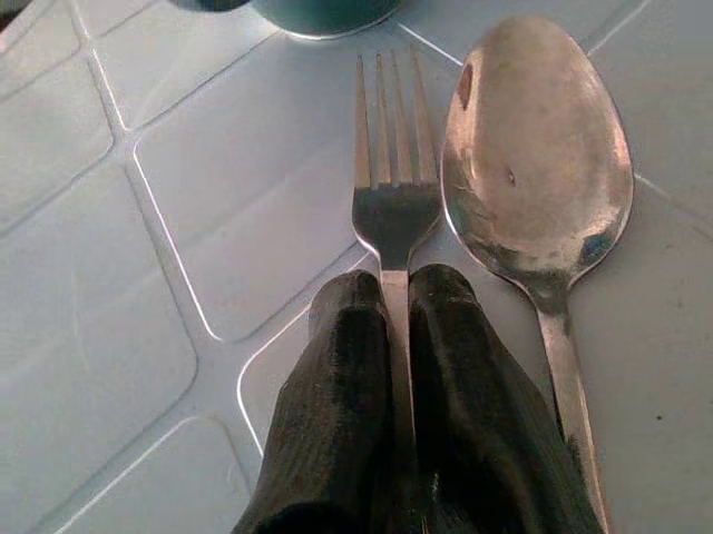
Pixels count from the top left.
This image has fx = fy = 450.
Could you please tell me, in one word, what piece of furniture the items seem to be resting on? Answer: Table
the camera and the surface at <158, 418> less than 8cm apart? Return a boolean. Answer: false
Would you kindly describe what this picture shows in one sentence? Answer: Two dark gripper fingers are positioned around the handle of a metal fork, which lies beside a metal spoon on a pale surface with a pattern of raised or grooved lines.
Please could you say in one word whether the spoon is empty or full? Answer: Empty
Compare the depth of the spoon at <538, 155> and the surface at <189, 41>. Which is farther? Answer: the surface at <189, 41>
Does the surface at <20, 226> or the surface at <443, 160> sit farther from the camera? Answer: the surface at <20, 226>
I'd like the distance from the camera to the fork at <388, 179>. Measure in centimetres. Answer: 11.9cm
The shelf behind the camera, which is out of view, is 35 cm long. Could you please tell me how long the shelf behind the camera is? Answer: The shelf is 35 cm long.
